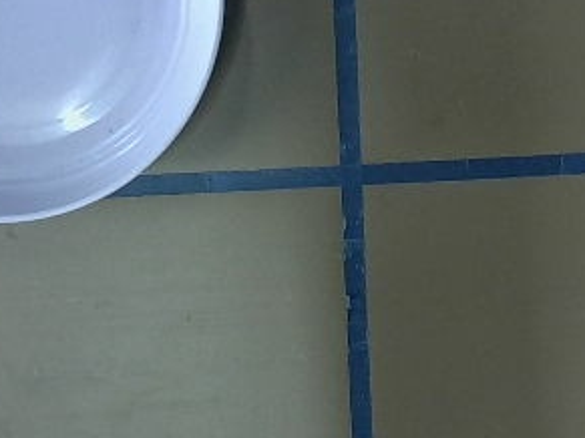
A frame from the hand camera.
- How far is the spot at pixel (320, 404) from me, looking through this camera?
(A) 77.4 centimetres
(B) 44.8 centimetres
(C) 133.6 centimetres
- B
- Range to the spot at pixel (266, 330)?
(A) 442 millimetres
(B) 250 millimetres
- A
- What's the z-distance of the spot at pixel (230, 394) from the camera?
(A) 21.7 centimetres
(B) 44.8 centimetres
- B
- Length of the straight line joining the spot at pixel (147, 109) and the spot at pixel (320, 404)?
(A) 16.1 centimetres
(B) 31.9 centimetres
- A
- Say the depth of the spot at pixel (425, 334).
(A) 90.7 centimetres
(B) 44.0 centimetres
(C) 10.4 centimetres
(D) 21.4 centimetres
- B
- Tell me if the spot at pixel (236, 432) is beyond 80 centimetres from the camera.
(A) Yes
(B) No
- B
